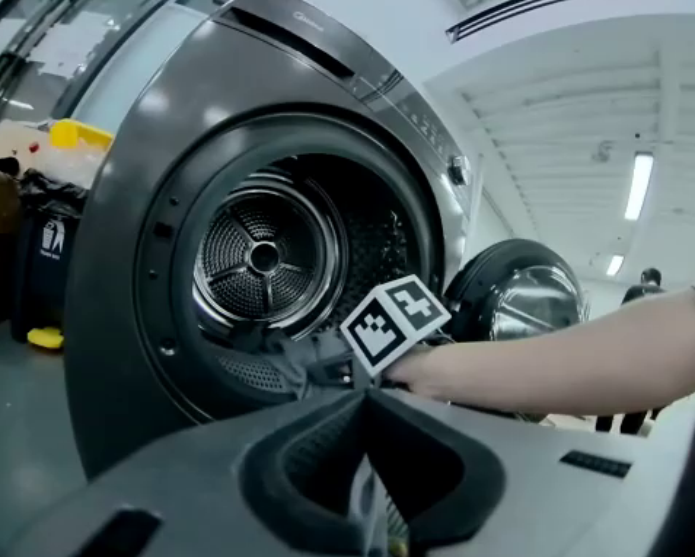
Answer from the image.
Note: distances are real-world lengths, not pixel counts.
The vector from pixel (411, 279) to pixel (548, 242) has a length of 529.0 centimeters.
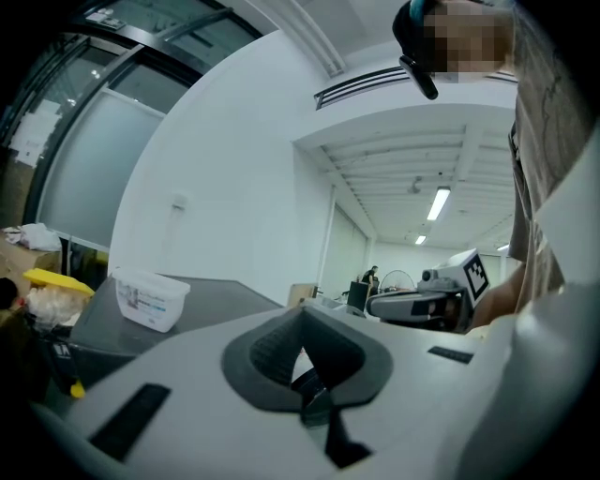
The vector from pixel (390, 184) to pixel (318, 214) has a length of 148.3 centimeters.
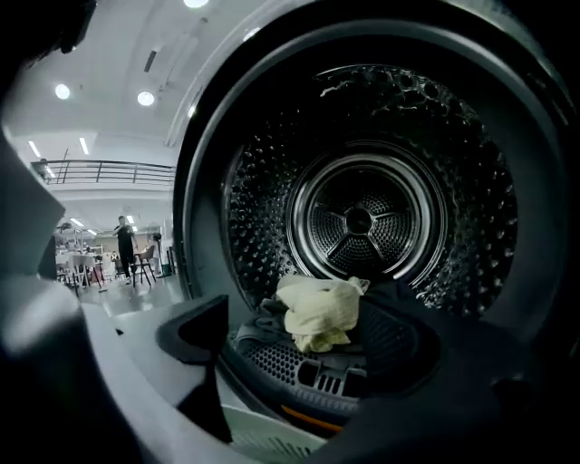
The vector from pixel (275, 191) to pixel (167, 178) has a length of 533.3 centimeters.
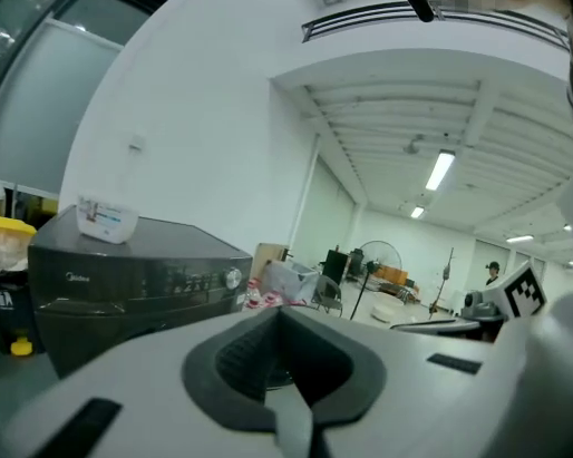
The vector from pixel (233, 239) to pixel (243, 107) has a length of 119.9 centimeters.
